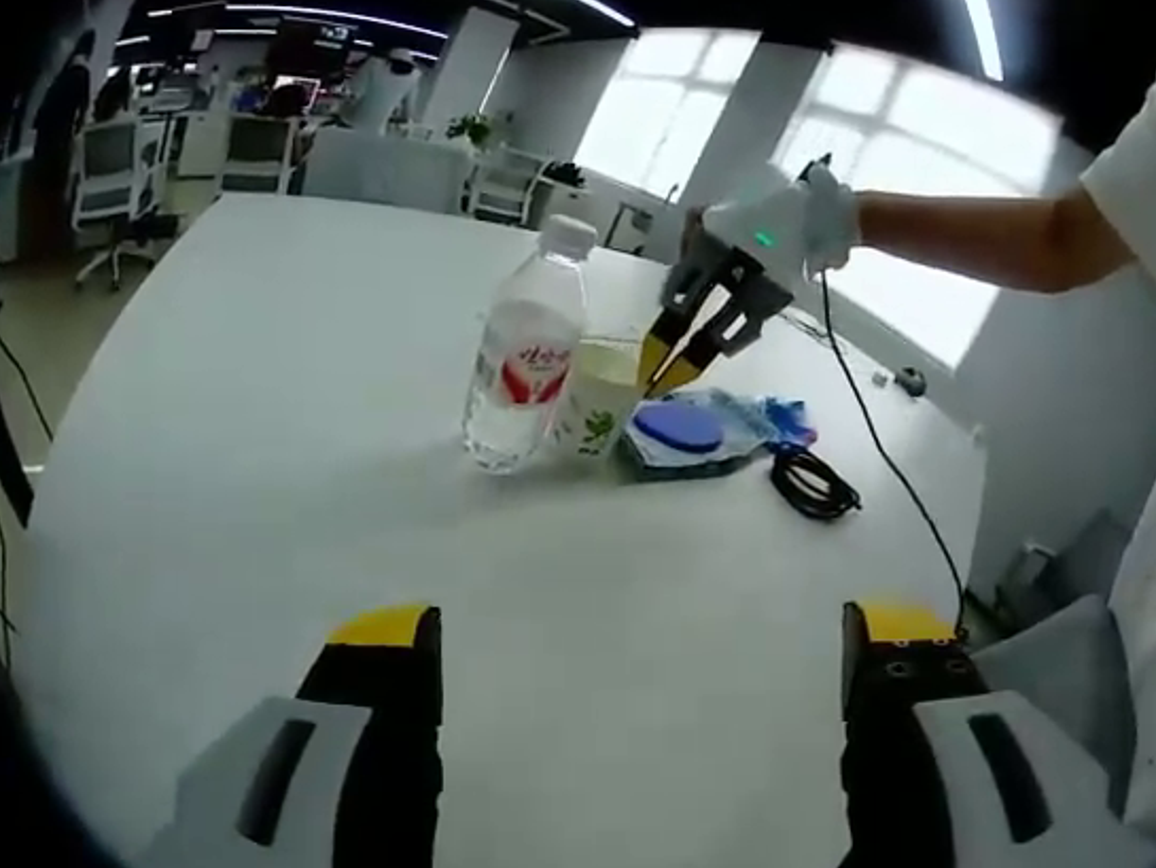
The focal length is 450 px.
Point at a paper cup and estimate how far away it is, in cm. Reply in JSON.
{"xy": [599, 397], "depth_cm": 31.3}
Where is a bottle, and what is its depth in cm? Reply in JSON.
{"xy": [537, 317], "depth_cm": 24.8}
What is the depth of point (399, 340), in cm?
38.7
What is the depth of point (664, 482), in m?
0.38
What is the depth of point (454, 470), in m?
0.28
